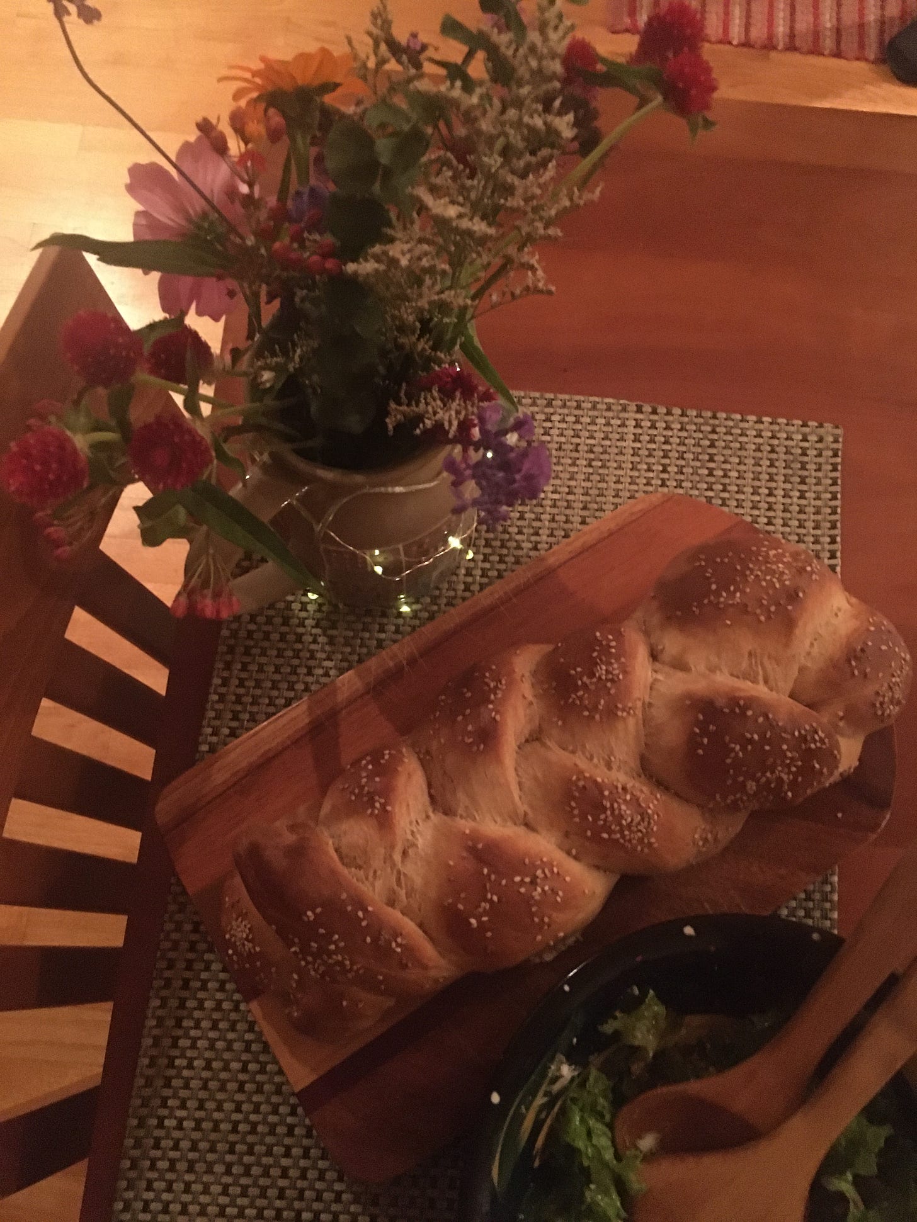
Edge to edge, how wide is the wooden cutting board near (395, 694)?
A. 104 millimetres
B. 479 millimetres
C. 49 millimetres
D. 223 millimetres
D

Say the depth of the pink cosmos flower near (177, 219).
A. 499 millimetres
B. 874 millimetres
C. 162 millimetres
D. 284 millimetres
A

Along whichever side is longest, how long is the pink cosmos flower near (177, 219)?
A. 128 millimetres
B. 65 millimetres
B

